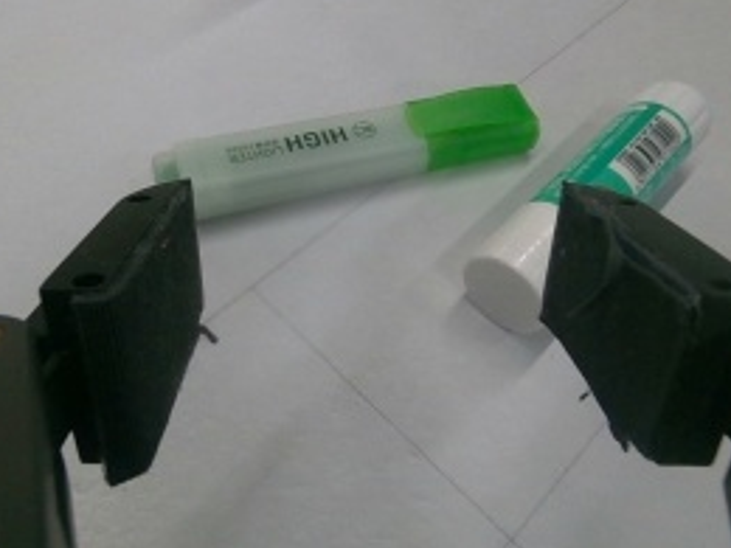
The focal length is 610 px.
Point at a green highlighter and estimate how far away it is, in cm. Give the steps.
Pixel: (344, 150)
Opposite edges: (340, 116), (353, 185)
Size in the image = √((353 − 340)² + (185 − 116)²) = 70 px
True size ≈ 2.2 cm
Depth = focal length × true size / size in the image = 610 × 2.2 / 70 = 19.2 cm
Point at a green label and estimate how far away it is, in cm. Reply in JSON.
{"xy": [631, 153], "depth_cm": 17.1}
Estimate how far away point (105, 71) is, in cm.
21.5
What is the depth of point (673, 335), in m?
0.079
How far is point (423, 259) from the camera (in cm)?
18.0
